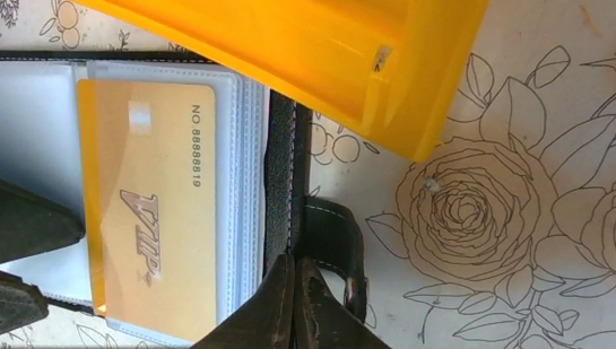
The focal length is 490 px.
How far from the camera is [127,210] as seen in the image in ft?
0.546

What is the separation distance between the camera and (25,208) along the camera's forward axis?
17.9 centimetres

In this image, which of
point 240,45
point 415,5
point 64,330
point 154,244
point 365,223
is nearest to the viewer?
point 415,5

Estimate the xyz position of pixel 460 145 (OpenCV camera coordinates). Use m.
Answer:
(0.040, -0.008, 0.130)

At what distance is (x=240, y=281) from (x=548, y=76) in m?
0.104

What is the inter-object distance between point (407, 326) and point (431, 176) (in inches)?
1.80

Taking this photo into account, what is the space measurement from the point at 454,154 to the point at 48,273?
0.170 metres

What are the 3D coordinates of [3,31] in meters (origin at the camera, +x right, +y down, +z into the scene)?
(-0.121, -0.057, 0.194)

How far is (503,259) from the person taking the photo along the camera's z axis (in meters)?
0.129

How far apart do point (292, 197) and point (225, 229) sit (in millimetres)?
25

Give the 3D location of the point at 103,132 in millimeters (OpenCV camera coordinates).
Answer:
(-69, -14, 165)

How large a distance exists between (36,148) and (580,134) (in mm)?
186

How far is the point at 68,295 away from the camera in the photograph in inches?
7.82

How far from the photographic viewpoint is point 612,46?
0.113m

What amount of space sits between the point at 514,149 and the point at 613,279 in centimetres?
4.0

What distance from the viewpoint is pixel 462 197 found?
131 millimetres

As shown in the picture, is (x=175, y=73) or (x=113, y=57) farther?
(x=113, y=57)

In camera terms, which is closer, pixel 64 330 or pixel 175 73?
pixel 175 73

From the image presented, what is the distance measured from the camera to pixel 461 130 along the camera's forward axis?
12.9cm

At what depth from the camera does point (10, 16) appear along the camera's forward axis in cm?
19.1

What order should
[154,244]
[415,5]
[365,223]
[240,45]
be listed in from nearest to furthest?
1. [415,5]
2. [240,45]
3. [365,223]
4. [154,244]

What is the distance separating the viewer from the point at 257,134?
14.5 cm

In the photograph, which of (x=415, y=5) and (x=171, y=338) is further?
(x=171, y=338)
